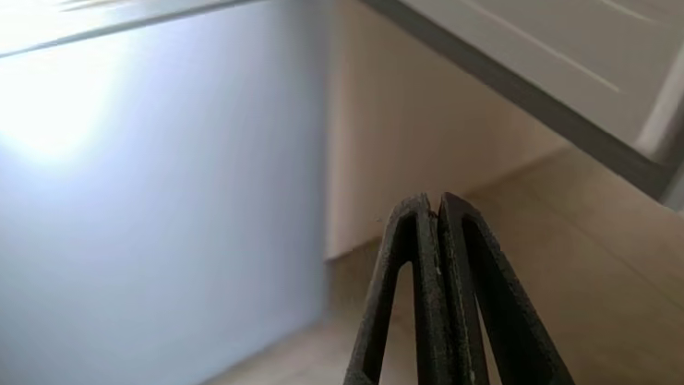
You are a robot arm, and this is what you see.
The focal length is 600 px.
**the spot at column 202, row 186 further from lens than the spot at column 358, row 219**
Nope.

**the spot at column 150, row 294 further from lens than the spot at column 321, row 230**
Nope.

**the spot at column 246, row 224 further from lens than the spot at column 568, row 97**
Yep.

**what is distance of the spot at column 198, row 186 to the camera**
About 89.8 cm.

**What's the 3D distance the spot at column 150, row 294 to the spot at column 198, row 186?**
About 20.3 cm.

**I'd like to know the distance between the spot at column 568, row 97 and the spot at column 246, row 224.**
About 62.8 cm.

